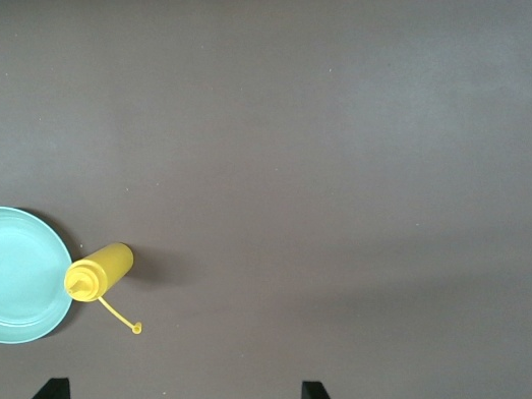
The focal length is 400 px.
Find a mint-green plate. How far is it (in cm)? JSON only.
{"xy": [1, 260], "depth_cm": 56.6}
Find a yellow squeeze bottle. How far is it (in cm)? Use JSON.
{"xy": [92, 275], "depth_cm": 41.8}
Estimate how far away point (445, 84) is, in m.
0.52
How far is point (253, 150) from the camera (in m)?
0.54
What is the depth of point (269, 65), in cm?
51.8
